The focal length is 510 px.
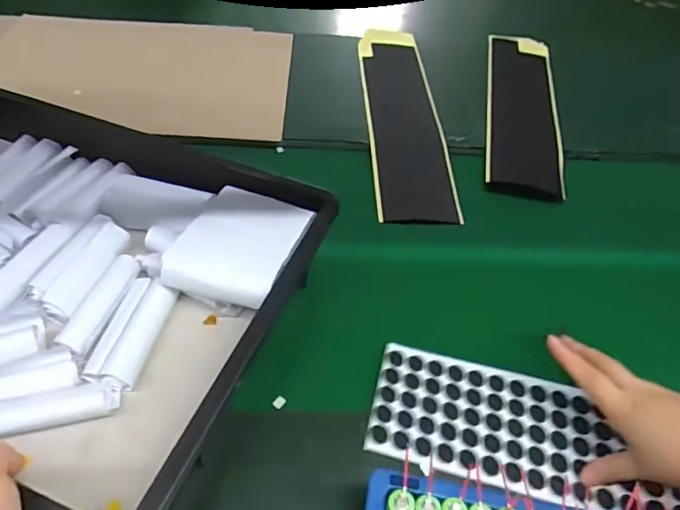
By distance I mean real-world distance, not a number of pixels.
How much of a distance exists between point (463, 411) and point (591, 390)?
4.40 inches

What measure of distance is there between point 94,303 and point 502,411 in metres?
0.41

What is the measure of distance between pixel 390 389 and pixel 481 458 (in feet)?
0.33

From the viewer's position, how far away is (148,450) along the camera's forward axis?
431 mm

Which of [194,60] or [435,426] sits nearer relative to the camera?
[435,426]

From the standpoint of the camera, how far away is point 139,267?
538 millimetres

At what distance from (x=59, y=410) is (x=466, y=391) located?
14.29 inches

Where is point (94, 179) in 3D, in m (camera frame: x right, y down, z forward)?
(-0.298, -0.092, 0.621)

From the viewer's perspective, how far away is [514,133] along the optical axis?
0.79 meters

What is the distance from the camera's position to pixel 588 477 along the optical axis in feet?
1.46

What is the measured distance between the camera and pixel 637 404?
0.42 meters

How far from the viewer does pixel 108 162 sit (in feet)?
2.09

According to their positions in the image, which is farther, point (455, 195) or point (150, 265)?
point (455, 195)

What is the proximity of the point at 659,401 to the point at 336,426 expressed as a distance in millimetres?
277

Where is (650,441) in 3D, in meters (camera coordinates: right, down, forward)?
(0.247, 0.148, 0.407)

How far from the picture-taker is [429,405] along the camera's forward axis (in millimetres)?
480

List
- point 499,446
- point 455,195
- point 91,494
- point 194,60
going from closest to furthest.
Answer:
point 91,494, point 499,446, point 455,195, point 194,60

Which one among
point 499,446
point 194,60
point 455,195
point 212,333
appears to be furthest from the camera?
point 194,60

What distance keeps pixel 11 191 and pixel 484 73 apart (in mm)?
756

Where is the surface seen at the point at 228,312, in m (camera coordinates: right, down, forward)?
(-0.111, 0.058, 0.512)

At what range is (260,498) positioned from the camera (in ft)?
1.49

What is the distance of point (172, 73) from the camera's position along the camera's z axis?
982mm
